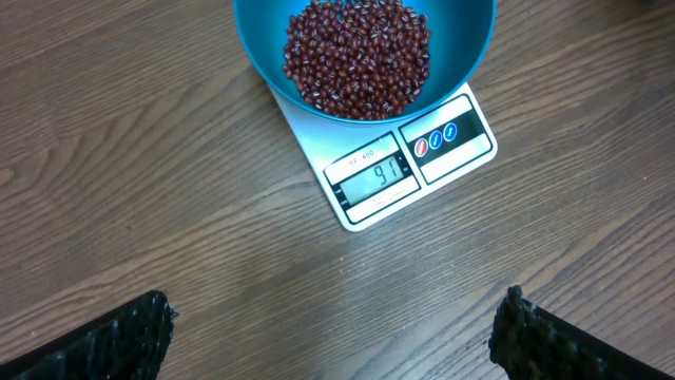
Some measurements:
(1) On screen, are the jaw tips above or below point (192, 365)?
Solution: above
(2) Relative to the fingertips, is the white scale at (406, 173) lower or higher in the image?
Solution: higher
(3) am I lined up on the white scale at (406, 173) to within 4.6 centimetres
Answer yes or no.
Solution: no
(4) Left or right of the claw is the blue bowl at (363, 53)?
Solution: right
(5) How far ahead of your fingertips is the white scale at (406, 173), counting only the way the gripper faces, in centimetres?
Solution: approximately 19.8 centimetres
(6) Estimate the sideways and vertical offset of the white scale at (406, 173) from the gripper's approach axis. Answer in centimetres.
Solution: right: 5.8 centimetres, down: 4.3 centimetres
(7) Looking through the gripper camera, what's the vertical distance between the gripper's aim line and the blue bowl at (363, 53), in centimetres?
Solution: up: 5.1 centimetres
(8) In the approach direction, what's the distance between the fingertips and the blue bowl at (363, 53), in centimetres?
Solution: approximately 21.5 centimetres
